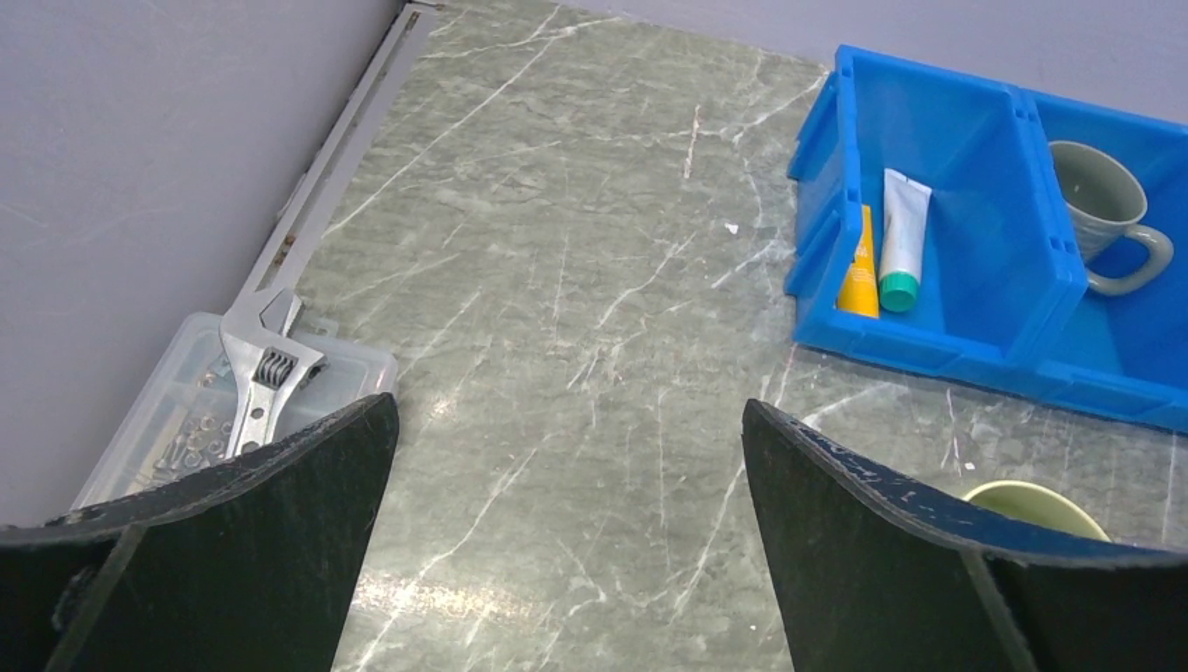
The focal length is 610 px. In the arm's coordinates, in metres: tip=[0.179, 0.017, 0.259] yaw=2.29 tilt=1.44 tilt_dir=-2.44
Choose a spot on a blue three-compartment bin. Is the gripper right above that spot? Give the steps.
Blue three-compartment bin: pixel (1007, 329)
Spot straight below the gripper: (521, 584)
Error right in the picture ≈ 0.326 m
Error up in the picture ≈ 0.165 m
Picture right, in the arm's axes = (cos(yaw), sin(yaw)) = (cos(2.29), sin(2.29)) = (-0.659, 0.752)
Picture up, in the arm's axes = (-sin(yaw), cos(yaw)) = (-0.752, -0.659)
Move = error right × picture right + error up × picture up = 0.326 × (-0.659, 0.752) + 0.165 × (-0.752, -0.659) = (-0.339, 0.136) m
Goal = tip + move = (0.179, 0.017) + (-0.339, 0.136) = (-0.160, 0.153) m
Distance to move = √((-0.339)² + 0.136²) = 0.365 m
Lined up (within 0.02 m)? 0.365 ≥ 0.02, so no
